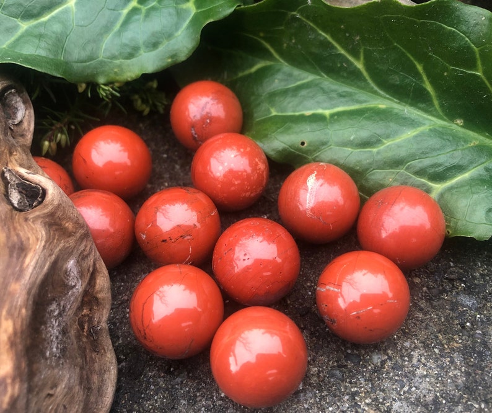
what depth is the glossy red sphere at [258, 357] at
Its depth is about 149 mm.
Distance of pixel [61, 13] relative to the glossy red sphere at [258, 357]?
I'd say 94 mm.
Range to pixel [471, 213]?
Around 177 mm.
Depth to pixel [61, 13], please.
Looks like 180 mm.
